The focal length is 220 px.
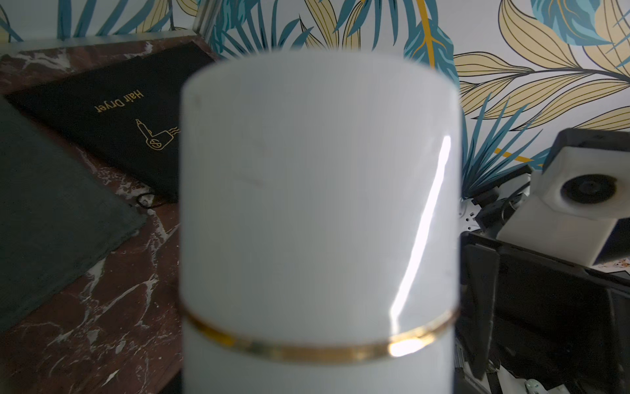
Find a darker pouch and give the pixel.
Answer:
(51, 205)

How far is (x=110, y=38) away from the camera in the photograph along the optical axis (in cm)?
46.9

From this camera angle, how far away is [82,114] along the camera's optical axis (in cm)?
34.9

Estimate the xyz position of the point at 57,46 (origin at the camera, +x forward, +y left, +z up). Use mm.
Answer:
(386, 450, 246)

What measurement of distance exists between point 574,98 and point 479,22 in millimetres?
291

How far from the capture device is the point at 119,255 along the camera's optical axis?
1.025ft

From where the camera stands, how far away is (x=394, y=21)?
1.796 ft

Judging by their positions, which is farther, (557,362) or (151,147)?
(151,147)

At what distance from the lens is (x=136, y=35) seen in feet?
1.701

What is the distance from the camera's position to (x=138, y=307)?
11.79 inches

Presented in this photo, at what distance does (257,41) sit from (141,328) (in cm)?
71.3

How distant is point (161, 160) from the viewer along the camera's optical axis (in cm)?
40.2

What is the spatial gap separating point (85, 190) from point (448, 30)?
0.772 metres

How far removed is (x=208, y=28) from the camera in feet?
2.231

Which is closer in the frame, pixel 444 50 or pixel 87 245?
pixel 87 245

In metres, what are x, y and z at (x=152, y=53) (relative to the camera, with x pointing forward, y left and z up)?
(0.505, 0.372, 0.307)

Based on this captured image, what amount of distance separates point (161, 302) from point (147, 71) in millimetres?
433

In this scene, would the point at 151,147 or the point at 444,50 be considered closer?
the point at 151,147
